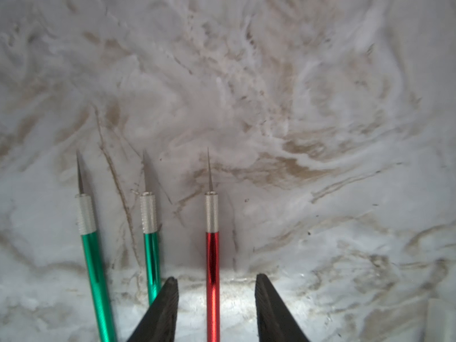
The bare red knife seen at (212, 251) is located 0.02 m from the end effector's fingertips.
